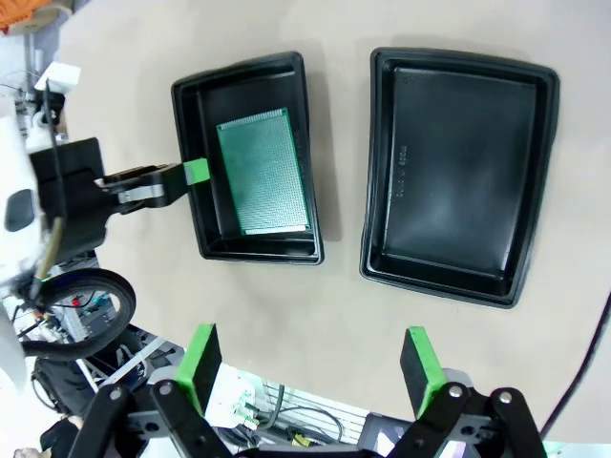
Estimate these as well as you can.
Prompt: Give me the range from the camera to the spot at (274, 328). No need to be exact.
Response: 42 cm.

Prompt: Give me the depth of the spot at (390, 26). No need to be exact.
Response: 23 cm.

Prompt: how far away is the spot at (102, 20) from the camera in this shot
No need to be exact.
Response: 36 cm.

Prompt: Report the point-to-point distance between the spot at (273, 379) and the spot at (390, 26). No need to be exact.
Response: 46 cm.

